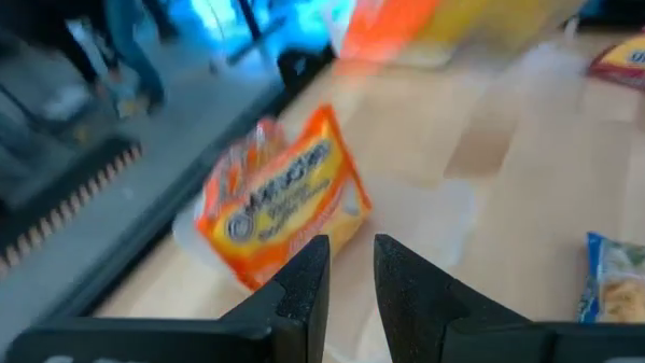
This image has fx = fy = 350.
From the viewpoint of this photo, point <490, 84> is 0.430 m away.
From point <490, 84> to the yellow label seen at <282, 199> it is 0.324 m.
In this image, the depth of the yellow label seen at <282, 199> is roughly 0.251 m.
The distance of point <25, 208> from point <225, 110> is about 1.361 m.
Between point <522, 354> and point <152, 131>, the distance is 2.618 m.
